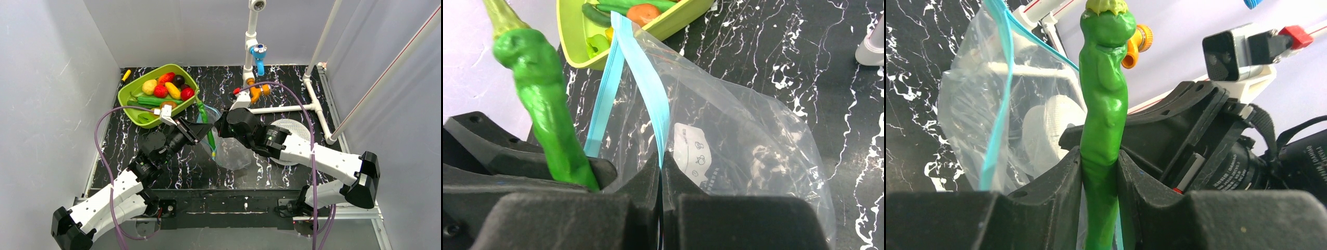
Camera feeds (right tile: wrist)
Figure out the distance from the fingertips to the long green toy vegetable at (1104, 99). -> 5.1 cm
